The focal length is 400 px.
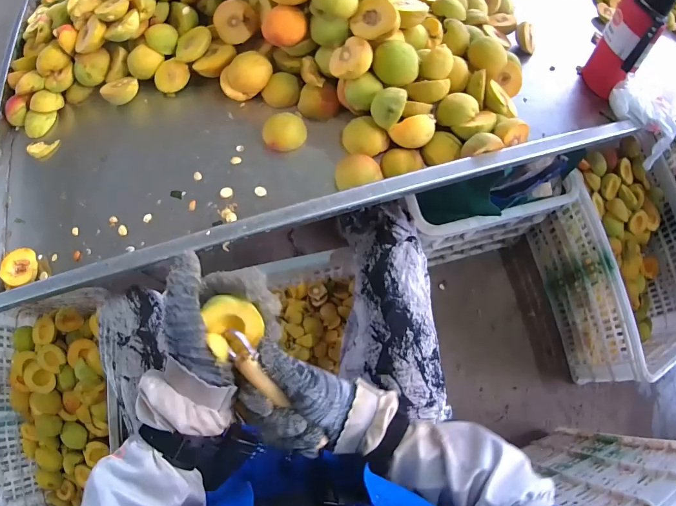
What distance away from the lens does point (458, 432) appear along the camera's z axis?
36.0cm

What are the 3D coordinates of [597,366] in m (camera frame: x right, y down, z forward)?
(0.592, 0.250, 0.728)

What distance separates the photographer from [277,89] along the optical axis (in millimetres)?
512

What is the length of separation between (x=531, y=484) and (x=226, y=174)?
48.9cm

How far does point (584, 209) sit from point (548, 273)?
0.22m

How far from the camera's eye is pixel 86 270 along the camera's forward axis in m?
0.39

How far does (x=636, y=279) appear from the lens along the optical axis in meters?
0.79

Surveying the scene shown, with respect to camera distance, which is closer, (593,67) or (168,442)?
(168,442)

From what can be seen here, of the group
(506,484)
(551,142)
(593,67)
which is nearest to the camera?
(506,484)

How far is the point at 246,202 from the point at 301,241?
0.40 meters

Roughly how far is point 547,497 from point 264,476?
0.28 m

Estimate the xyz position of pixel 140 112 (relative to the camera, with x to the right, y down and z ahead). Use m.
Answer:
(-0.300, -0.221, 0.535)

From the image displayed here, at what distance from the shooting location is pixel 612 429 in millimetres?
816

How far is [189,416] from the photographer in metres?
0.28

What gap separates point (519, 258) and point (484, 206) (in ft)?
1.17

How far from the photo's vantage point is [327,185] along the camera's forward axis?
497 mm

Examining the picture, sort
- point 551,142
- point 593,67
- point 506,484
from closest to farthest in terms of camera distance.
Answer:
point 506,484, point 551,142, point 593,67

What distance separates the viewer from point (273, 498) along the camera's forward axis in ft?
1.07

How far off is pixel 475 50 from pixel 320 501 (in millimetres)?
598

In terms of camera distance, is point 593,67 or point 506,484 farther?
point 593,67

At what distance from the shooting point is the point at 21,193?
1.578 ft

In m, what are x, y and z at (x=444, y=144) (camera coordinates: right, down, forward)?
(0.141, -0.136, 0.487)

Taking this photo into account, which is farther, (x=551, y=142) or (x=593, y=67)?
(x=593, y=67)
